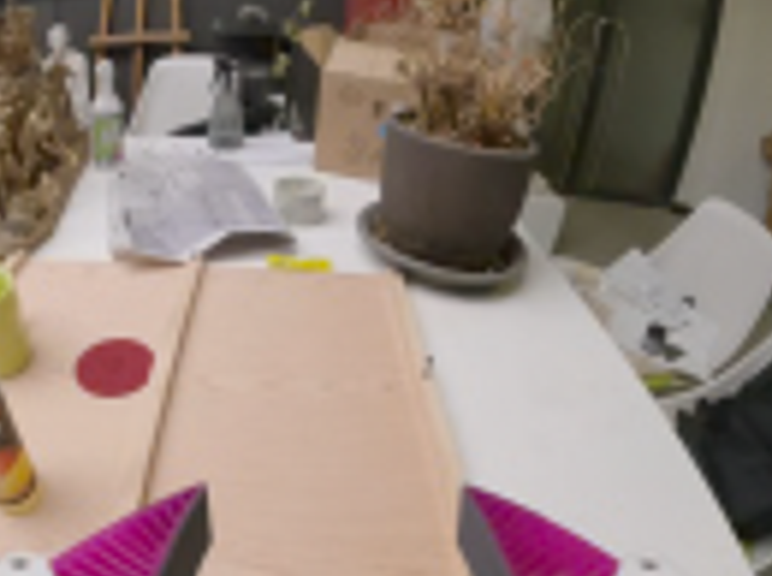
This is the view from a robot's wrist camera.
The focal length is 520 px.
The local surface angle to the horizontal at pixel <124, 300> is 0 degrees.
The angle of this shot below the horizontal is 32 degrees.
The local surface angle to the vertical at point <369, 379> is 90 degrees.
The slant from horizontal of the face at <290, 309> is 0 degrees.
